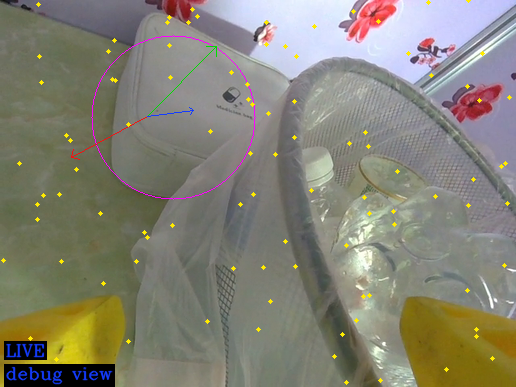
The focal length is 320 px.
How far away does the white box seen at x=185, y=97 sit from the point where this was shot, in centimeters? roughly 37.4 cm
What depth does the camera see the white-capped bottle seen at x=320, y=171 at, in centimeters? roughly 21.3 cm
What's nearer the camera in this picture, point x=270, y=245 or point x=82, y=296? point x=270, y=245
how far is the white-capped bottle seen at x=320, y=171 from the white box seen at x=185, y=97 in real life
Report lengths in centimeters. roughly 22.8 cm
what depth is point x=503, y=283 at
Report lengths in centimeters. roughly 25.2 cm
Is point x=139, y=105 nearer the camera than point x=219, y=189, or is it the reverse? point x=219, y=189
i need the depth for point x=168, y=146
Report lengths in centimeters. roughly 32.9 cm
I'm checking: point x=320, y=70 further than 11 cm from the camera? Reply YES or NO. YES
